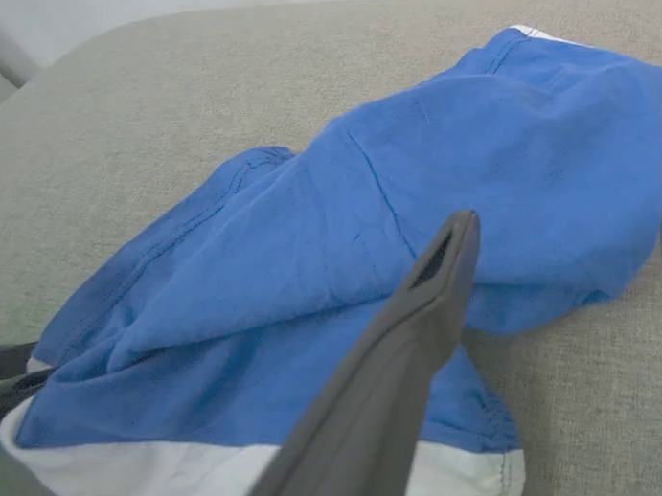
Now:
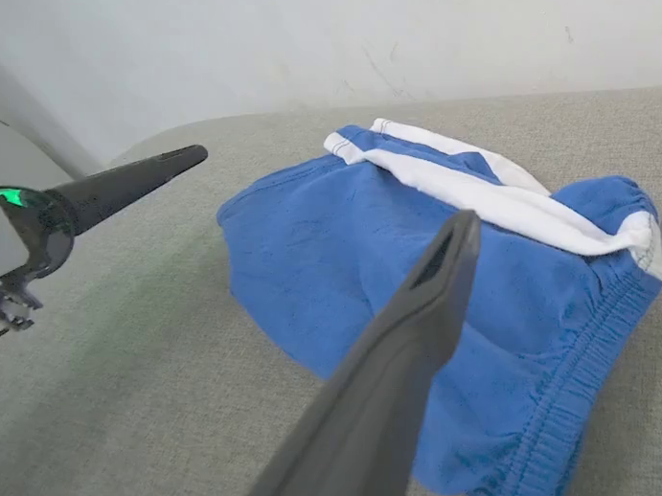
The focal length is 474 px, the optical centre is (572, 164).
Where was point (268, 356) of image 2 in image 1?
hidden
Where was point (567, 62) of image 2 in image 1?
out of view
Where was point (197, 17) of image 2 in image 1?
out of view
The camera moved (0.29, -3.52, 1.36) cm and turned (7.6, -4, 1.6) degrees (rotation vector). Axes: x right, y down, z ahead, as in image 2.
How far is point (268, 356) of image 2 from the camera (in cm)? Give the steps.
Match in image 1: hidden, so can't triangulate
Depth ≈ 24.0 cm
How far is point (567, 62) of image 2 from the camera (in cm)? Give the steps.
Match in image 1: out of view, so can't triangulate
Depth ≈ 55.9 cm
